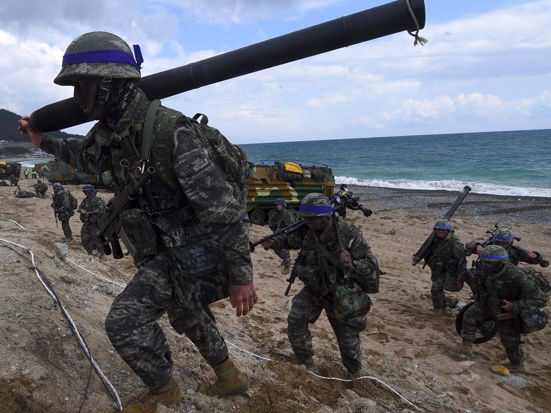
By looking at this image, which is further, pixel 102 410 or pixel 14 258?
pixel 14 258

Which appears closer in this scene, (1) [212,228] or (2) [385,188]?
(1) [212,228]

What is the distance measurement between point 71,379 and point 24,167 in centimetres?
4688

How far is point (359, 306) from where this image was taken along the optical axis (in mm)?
4465

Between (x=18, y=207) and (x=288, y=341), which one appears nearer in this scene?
(x=288, y=341)

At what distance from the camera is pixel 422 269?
32.4 ft

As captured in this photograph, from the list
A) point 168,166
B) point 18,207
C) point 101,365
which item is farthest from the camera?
point 18,207

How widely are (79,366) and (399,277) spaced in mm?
7773

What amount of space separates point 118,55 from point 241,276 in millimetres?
1403

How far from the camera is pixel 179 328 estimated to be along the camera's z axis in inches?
110

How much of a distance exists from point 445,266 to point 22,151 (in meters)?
82.2

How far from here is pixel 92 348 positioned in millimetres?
3185

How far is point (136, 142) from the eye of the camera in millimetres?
2260

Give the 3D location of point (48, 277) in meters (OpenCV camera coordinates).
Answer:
(-2.38, 0.74, 4.26)

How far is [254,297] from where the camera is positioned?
2.38 metres

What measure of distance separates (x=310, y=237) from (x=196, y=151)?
280 centimetres

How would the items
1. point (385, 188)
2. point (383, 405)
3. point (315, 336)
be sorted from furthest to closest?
point (385, 188)
point (315, 336)
point (383, 405)

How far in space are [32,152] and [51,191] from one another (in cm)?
6324

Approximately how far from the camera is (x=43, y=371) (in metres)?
2.63

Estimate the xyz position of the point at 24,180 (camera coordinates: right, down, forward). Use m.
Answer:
(-18.05, -1.83, 29.10)

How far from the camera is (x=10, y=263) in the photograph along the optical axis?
14.1ft

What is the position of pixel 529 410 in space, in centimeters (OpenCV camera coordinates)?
(275, 222, 464)

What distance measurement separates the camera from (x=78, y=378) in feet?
9.09
